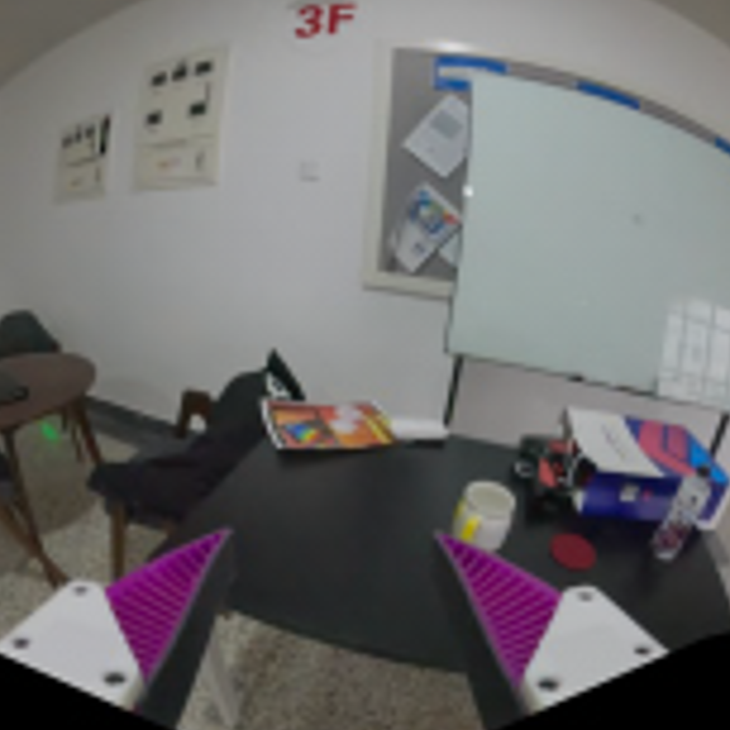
Prompt: Now determine: the small round table at (45, 388) or pixel (336, 322), which is farther from the camera?
Response: Probably pixel (336, 322).

Prompt: Camera distance of the dark table at (336, 517), in metres? Roughly is fine.
Response: About 0.65 meters from the camera.

Prompt: For pixel (560, 78) and the grey speckled mat at (326, 689), whose distance to the camera is larger?
Response: That's pixel (560, 78).

Prompt: What's the depth to the red-and-white book at (336, 431), in metres? Roughly is fine.
Response: 0.91 meters or so.

